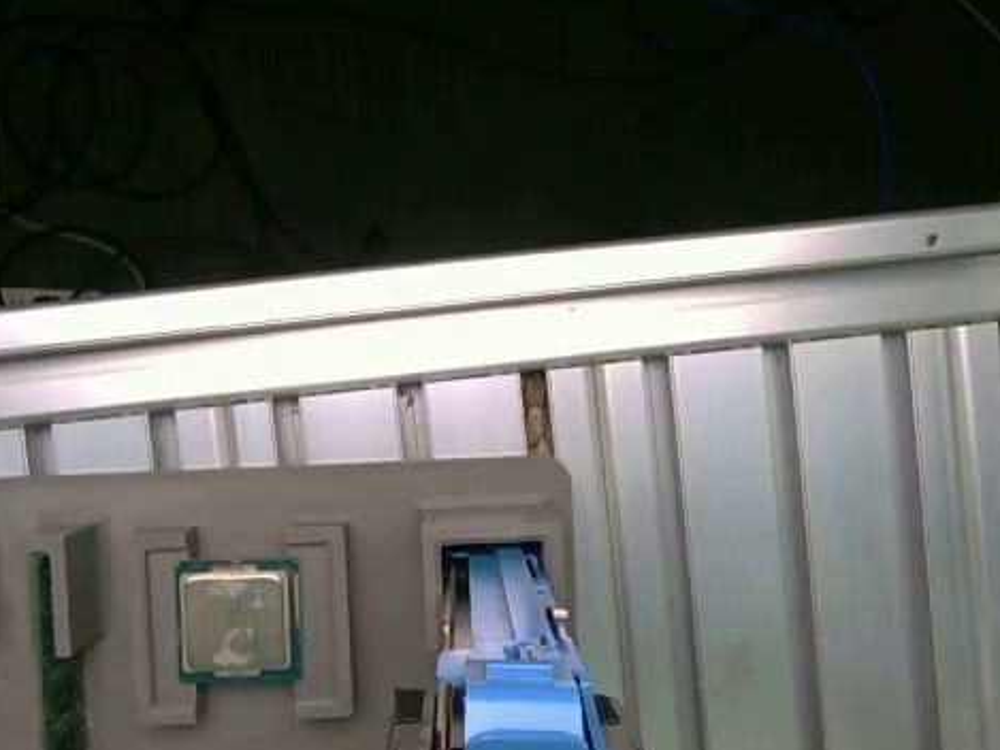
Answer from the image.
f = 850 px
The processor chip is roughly 3.6 centimeters across.
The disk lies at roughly 12.0 centimeters from the camera.
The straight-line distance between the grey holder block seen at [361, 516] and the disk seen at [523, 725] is 14.7 centimeters.
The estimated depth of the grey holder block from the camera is 26.1 centimeters.
